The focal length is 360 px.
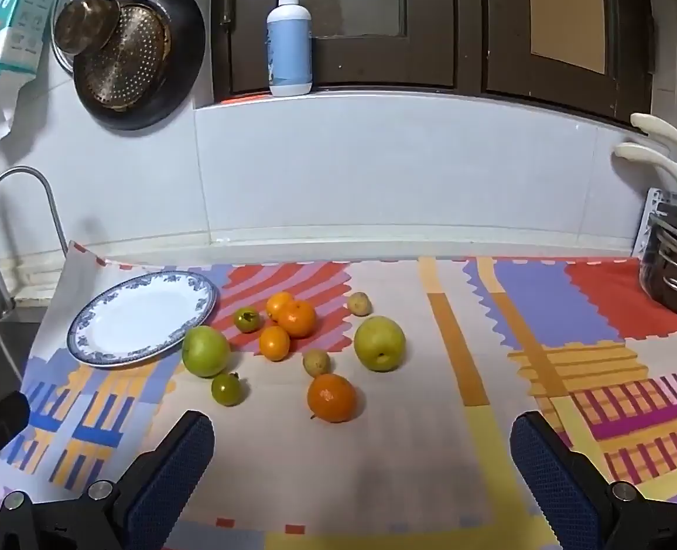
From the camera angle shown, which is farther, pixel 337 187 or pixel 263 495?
pixel 337 187

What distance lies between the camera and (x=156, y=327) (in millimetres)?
415

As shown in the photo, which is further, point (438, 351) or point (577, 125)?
point (577, 125)

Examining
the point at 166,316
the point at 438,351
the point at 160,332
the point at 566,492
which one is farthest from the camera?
the point at 166,316

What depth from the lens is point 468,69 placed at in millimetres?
463

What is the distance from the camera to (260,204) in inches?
20.19

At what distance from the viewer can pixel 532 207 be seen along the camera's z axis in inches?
19.38

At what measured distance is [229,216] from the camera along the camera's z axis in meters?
0.522

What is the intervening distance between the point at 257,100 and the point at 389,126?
182mm

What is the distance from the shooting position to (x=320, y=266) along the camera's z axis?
1.707ft

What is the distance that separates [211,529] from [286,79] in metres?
0.500

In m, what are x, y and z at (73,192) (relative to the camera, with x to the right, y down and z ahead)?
(-0.467, -0.155, 0.498)

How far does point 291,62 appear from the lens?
42.3 centimetres

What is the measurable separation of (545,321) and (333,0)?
21.72 inches

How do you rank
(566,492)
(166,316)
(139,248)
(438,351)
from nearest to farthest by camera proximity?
(566,492) → (438,351) → (166,316) → (139,248)

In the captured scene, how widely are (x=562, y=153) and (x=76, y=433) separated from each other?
70.8 cm

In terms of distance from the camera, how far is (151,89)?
1.285ft

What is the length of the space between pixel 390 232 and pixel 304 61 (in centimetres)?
27.7

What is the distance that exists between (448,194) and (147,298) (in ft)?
1.515

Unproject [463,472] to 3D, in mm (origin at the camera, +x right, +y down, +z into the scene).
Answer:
(93, 147, 229)

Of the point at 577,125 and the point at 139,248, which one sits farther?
the point at 139,248

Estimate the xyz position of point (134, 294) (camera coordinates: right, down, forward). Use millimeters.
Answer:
(-311, 23, 486)

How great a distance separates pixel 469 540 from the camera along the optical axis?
0.178m
